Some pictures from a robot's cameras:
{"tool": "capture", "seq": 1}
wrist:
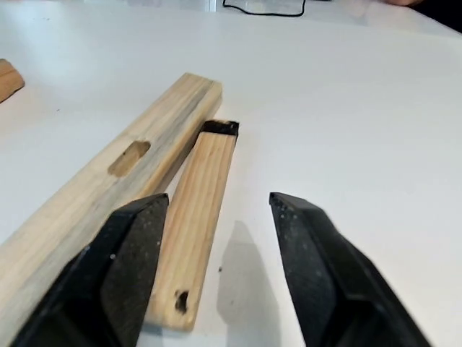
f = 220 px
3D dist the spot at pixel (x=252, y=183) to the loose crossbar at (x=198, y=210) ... 1.7 in
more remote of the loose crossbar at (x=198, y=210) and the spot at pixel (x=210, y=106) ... the spot at pixel (x=210, y=106)
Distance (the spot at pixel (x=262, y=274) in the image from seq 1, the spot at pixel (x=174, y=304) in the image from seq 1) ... 1.6 in
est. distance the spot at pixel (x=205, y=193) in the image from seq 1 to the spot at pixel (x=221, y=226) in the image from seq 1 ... 0.8 in
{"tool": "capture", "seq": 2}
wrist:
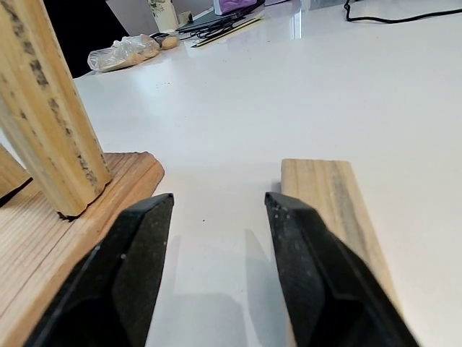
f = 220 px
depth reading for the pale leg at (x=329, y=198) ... 4.4 in
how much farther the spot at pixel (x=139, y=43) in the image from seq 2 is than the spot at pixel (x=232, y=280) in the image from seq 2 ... 18.1 in
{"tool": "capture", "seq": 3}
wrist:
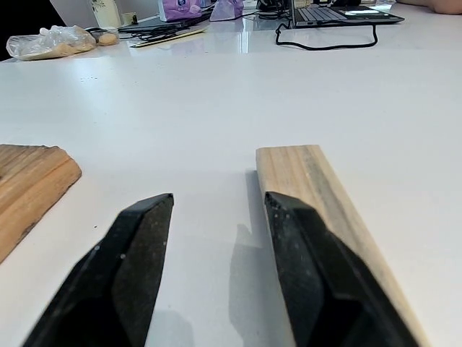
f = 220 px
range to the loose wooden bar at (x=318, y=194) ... 4.9 in
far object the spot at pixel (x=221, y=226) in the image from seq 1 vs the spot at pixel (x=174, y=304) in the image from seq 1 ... the spot at pixel (x=221, y=226) in the image from seq 1
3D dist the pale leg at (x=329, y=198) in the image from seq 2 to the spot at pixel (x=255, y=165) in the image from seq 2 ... 2.8 in
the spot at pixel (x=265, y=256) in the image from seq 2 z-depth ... 4.6 in
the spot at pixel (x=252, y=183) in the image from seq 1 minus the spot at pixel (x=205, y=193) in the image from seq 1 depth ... 0.8 in
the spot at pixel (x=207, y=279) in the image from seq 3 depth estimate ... 4.4 in
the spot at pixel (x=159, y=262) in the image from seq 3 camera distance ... 3.3 in
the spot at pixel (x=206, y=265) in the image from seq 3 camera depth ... 4.7 in
